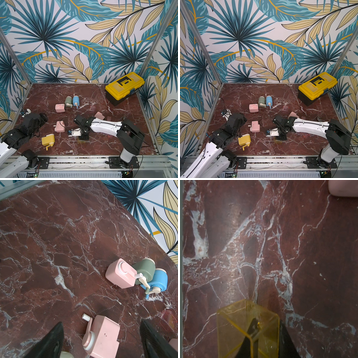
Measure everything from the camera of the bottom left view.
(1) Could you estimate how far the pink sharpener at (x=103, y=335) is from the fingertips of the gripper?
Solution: approximately 15.4 cm
